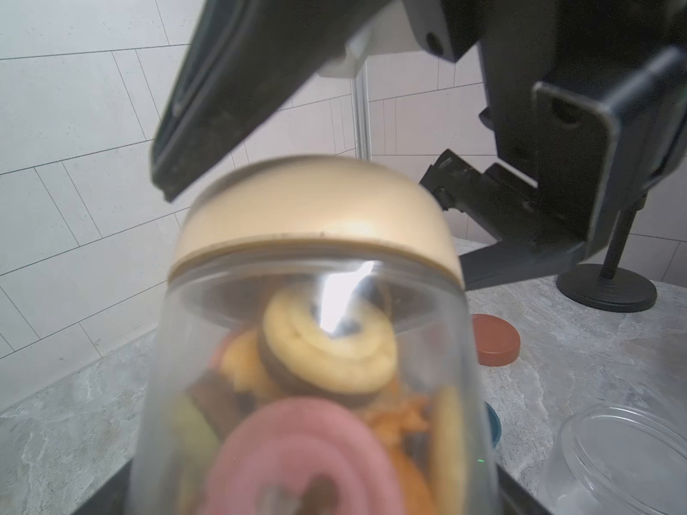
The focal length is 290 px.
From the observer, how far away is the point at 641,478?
0.286 metres

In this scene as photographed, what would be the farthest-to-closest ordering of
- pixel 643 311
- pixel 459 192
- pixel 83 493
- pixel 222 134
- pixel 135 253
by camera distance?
1. pixel 135 253
2. pixel 643 311
3. pixel 83 493
4. pixel 459 192
5. pixel 222 134

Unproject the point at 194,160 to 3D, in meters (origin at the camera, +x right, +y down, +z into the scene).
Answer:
(-0.037, -0.023, 0.069)

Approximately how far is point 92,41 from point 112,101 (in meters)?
0.075

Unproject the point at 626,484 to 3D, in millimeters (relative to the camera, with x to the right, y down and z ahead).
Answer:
(253, 192, 282)

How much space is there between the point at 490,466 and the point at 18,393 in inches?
28.07

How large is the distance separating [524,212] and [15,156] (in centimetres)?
62.2

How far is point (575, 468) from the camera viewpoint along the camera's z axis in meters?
0.294

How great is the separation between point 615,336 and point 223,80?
0.555 m

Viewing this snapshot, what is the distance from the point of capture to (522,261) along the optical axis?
10.8 centimetres

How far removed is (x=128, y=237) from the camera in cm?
50.1

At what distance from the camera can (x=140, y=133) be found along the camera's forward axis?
0.479m

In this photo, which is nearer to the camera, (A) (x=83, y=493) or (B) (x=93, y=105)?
(A) (x=83, y=493)

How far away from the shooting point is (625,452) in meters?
0.305

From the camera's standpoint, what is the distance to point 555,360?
0.403m

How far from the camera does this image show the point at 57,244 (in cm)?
43.1

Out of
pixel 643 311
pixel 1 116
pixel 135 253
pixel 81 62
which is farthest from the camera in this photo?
pixel 135 253

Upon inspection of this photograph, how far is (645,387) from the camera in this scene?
363 mm

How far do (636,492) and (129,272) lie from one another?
732 millimetres

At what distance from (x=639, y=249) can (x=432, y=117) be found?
17.57 inches

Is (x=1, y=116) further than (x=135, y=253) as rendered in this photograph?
No

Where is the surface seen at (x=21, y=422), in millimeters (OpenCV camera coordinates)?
(-490, 235, 373)

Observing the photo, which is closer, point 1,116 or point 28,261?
point 1,116
